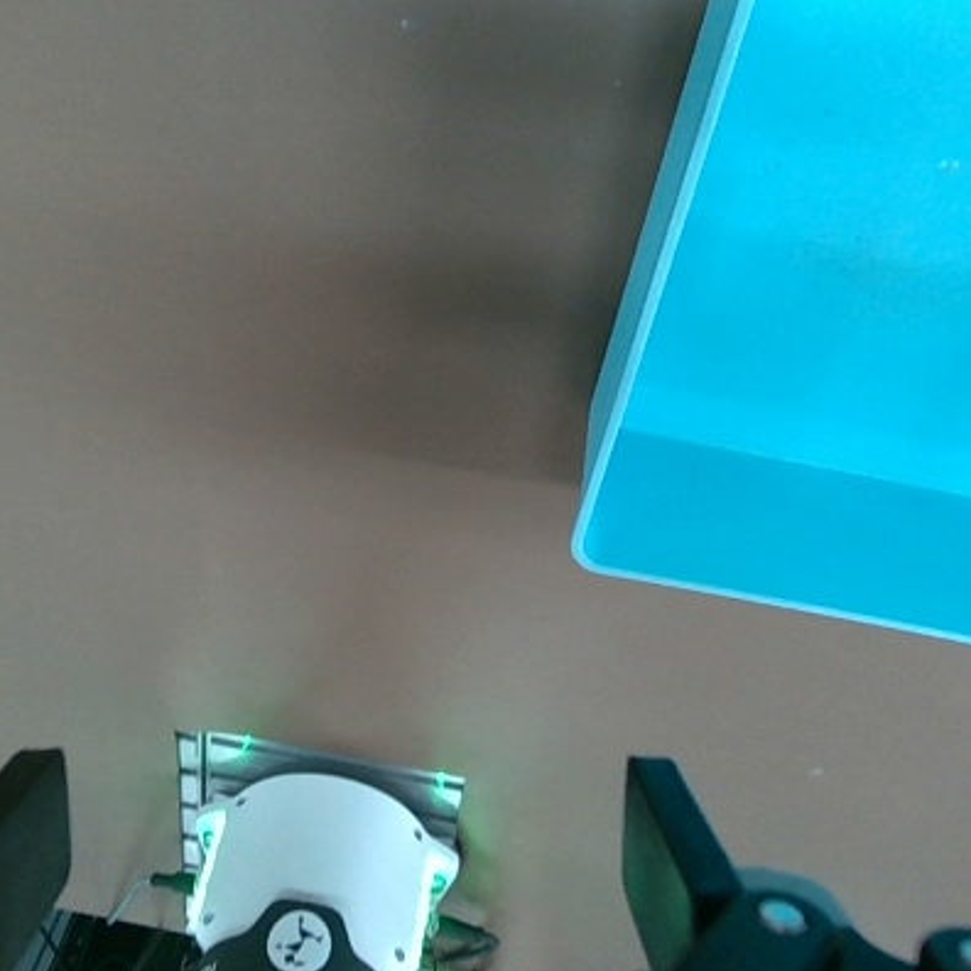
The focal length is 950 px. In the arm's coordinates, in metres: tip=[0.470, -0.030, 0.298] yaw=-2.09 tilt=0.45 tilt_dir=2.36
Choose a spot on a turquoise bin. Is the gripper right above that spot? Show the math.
Turquoise bin: at (893, 400)
Where the gripper would land: (468, 216)
Offset right in the image ≈ 0.200 m
Offset up in the image ≈ -0.082 m
Image right, in the arm's axes = (cos(yaw), sin(yaw)) = (cos(-2.09), sin(-2.09)) = (-0.496, -0.868)
Image up, in the arm's axes = (-sin(yaw), cos(yaw)) = (0.868, -0.496)
Move = offset right × image right + offset up × image up = 0.200 × (-0.496, -0.868) + (-0.082) × (0.868, -0.496) = (-0.170, -0.133) m
Goal = tip + move = (0.470, -0.030) + (-0.170, -0.133) = (0.300, -0.163) m
Distance to move = √((-0.170)² + (-0.133)²) = 0.216 m
Lined up (within 0.02 m)? 0.216 ≥ 0.02, so no
